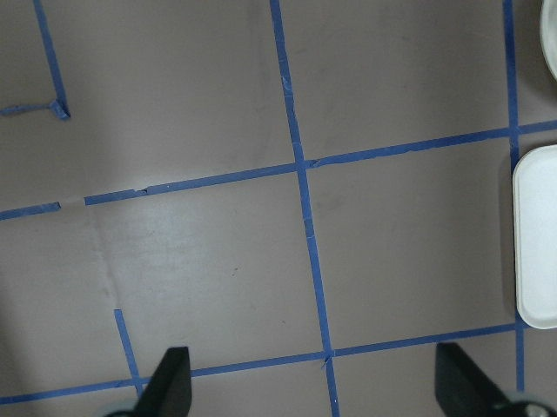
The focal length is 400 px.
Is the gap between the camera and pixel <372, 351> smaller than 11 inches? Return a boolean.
false
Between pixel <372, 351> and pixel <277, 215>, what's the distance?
about 8.3 inches
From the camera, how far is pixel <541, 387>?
about 20.3 inches
